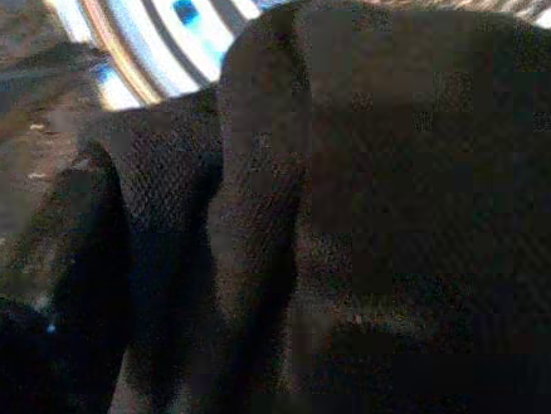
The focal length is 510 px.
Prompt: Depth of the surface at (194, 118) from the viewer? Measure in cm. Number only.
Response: 7.8

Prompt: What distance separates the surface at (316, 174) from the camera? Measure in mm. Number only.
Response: 70

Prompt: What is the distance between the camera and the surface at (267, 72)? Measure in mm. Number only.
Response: 75

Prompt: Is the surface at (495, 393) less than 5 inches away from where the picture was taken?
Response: yes

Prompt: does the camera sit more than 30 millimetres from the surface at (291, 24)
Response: yes

